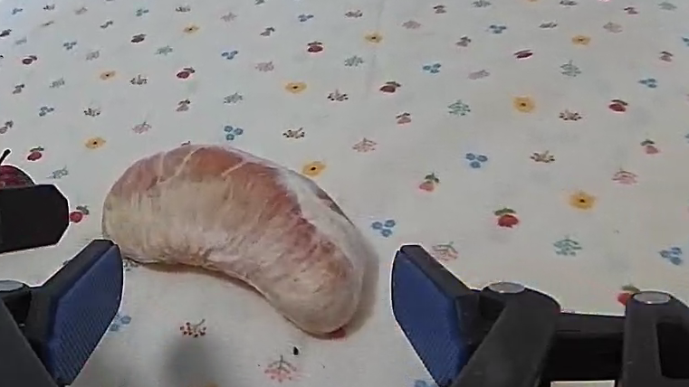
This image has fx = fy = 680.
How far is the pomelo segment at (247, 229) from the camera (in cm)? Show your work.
Actual span ≈ 3.7 cm
Opposite edges: (227, 279), (274, 163)
Apparent span = √((274 - 227)² + (279 - 163)²) = 125 px
Depth = focal length · actual span / apparent span = 680 · 3.7 / 125 = 20.1 cm
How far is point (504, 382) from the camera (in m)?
0.068
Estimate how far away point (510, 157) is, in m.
0.212
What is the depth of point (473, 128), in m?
0.227
